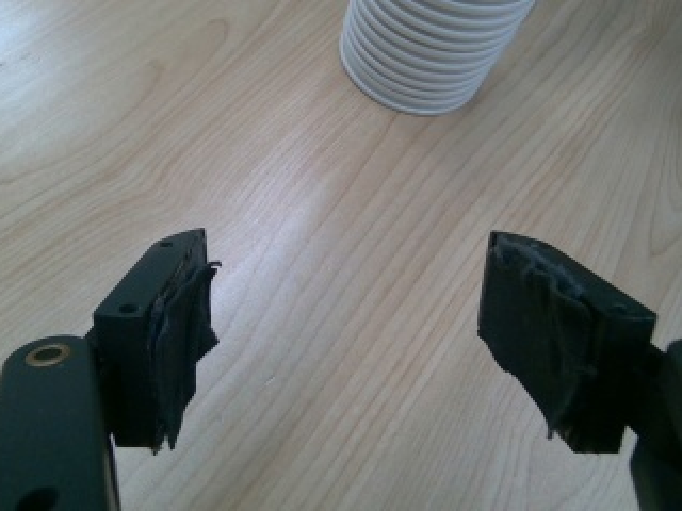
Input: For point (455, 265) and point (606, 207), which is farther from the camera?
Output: point (606, 207)
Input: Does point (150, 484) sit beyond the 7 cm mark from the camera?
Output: yes
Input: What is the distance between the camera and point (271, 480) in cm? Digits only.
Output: 14.2
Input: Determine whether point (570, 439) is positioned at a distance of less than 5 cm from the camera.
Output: no
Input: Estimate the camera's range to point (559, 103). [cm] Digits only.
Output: 24.2
